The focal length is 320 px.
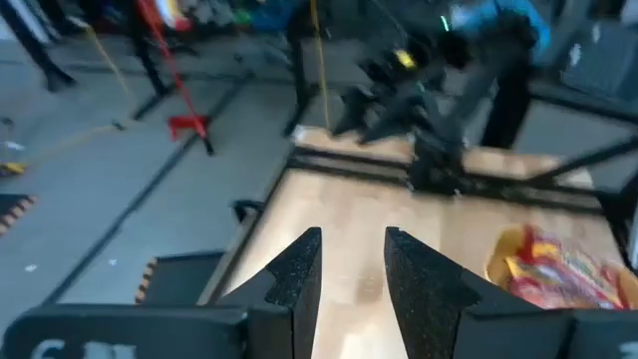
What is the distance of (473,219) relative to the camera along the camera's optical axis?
2.255 ft

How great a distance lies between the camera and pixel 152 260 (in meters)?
1.695

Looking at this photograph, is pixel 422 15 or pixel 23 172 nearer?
pixel 422 15

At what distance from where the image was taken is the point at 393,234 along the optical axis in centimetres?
9.9

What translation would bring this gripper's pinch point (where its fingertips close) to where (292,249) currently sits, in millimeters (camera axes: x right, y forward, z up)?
(-18, -23, 1)

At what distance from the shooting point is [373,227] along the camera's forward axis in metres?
0.697

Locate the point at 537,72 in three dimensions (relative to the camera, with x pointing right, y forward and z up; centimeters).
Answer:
(63.0, 93.2, 32.2)

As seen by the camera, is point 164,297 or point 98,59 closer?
point 164,297

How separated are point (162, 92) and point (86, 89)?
2.968 ft

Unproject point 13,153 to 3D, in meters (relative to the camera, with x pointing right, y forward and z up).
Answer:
(-2.395, 2.481, 0.230)

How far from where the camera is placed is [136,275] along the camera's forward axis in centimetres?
163.8

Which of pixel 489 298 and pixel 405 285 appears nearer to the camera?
pixel 489 298

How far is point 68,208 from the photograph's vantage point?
2017mm

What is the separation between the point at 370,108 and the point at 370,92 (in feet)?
0.082

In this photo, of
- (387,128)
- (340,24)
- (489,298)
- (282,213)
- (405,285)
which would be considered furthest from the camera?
(340,24)

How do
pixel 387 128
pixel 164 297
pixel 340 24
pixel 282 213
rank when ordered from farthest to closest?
pixel 340 24
pixel 164 297
pixel 282 213
pixel 387 128

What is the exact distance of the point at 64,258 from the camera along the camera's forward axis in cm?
174.1

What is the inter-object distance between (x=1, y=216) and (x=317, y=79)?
2452 millimetres

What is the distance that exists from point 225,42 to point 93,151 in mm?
1920

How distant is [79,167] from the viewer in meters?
2.306

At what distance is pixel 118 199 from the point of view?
204.4cm

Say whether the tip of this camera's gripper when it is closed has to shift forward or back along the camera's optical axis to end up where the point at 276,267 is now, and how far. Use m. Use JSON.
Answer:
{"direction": "back", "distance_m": 0.035}

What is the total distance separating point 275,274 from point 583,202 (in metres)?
0.831

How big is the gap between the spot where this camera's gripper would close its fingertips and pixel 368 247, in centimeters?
57.0

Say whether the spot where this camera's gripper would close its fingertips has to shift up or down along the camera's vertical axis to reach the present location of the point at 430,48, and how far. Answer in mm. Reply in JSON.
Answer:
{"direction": "up", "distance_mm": 205}

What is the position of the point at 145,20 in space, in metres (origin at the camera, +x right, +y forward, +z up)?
(-1.183, 2.137, 1.086)

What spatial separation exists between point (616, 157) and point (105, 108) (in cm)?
343.7
